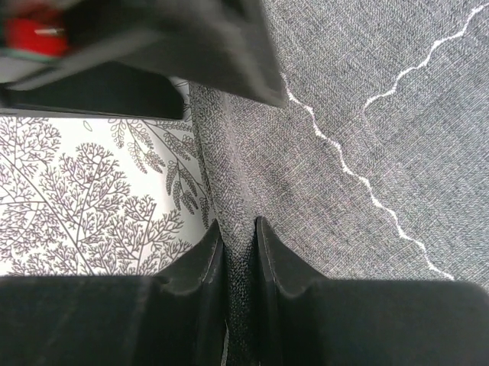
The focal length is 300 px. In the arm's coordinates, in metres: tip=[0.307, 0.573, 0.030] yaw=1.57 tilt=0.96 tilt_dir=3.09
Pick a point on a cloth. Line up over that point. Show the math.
Cloth: at (365, 174)
Going straight down, the gripper lands at: (242, 224)
Gap right in the image ≈ 0.064 m
Gap up in the image ≈ 0.025 m
Image right, in the arm's axes = (cos(yaw), sin(yaw)) = (cos(1.57), sin(1.57)) = (0.001, 1.000)
Image up, in the arm's axes = (-sin(yaw), cos(yaw)) = (-1.000, 0.001)
Move = gap right * image right + gap up * image up = 0.064 * (0.001, 1.000) + 0.025 * (-1.000, 0.001) = (-0.025, 0.064) m
Target = tip + move = (0.307, 0.573) + (-0.025, 0.064) = (0.282, 0.637) m
Length of the move = sqrt((-0.025)^2 + 0.064^2) = 0.069 m
Already lined up (within 0.02 m)? 0.069 >= 0.02, so no
